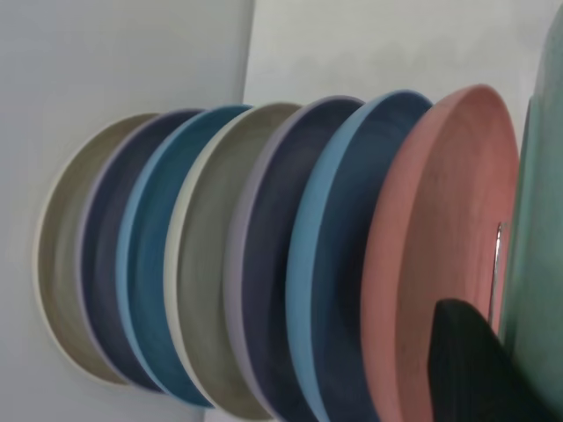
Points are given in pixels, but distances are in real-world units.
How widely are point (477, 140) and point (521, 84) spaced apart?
8.8cm

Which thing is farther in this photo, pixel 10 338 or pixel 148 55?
pixel 148 55

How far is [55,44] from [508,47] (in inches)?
12.43

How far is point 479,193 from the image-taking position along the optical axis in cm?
35.0

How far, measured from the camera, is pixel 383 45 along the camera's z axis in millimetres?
450

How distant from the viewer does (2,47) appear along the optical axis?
0.331 meters

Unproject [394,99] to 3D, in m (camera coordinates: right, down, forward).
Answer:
(0.060, -0.067, 0.305)

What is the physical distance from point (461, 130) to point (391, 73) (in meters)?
0.138

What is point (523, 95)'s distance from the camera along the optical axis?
1.270 feet

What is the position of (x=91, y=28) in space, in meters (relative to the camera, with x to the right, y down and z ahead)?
(-0.137, -0.132, 0.380)

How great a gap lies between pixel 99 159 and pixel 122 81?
69 millimetres

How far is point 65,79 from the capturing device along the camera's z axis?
0.364 m

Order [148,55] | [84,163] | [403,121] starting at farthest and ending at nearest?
[148,55], [84,163], [403,121]

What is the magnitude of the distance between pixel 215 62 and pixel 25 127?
19.3 cm

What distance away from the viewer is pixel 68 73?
0.365 m

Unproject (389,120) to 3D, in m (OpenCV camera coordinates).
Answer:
(0.058, -0.055, 0.308)

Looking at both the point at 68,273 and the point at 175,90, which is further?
the point at 175,90

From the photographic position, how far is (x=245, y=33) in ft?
1.713

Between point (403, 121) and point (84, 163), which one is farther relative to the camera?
point (84, 163)

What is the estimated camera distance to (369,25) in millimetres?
459

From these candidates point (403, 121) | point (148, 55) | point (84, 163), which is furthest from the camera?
point (148, 55)

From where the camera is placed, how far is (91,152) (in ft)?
1.197

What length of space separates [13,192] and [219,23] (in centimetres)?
24.5
